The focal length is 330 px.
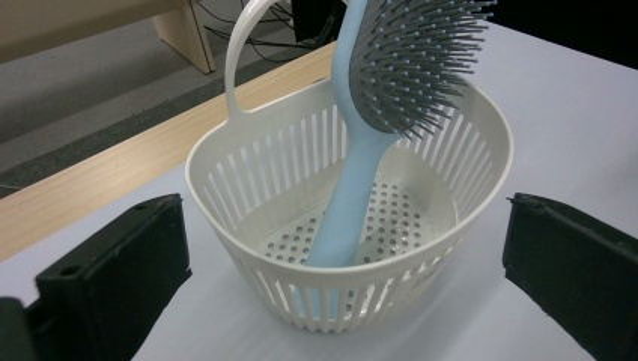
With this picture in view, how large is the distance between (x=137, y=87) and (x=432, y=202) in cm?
169.3

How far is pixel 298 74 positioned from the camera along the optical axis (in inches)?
16.83

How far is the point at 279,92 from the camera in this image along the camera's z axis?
15.88 inches

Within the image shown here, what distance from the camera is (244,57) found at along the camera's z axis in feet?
5.515

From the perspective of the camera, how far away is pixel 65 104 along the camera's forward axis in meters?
1.487

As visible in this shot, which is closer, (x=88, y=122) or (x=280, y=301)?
(x=280, y=301)

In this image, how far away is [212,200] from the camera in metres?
0.177

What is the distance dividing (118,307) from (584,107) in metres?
0.421

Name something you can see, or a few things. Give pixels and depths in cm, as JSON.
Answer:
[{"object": "white slotted basket", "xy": [249, 187], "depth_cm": 20.3}]

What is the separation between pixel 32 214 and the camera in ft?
0.945

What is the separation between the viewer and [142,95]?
4.992 feet

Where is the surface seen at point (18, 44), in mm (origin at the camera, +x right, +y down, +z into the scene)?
(-1031, -469, 1116)

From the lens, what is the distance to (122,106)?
1.467 meters

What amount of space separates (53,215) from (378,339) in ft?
0.961

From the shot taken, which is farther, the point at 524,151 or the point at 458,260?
the point at 524,151

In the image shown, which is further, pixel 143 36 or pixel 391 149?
pixel 143 36

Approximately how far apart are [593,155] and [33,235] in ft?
1.606

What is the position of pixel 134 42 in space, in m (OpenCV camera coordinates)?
(-1.057, -0.792, 1.857)
